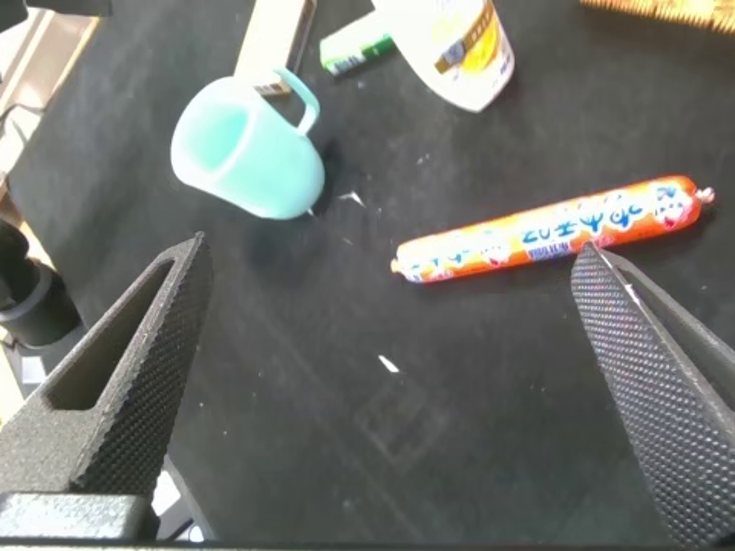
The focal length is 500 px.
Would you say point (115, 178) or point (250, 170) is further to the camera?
point (115, 178)

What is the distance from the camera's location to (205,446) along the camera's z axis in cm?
39.3

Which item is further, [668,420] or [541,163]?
[541,163]

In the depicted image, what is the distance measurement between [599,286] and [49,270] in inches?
24.32

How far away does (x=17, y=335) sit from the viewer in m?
0.546

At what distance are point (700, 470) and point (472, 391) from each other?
222 mm

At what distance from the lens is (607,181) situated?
29.2 cm

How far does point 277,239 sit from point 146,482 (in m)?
0.336

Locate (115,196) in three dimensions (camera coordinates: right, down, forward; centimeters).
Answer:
(-28.6, -8.9, 55.6)

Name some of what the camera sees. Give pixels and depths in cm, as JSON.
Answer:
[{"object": "sausage", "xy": [552, 231], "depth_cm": 27.7}]

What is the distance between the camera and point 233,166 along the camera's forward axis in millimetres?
326

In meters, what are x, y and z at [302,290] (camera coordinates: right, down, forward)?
(-0.051, 0.011, 0.385)

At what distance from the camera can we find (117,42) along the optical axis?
2.235 feet

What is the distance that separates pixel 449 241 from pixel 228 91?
0.608 ft

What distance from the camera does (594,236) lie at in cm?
26.9

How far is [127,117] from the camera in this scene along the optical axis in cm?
60.1

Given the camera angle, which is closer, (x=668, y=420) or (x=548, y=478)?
(x=668, y=420)

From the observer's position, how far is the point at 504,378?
11.45 inches
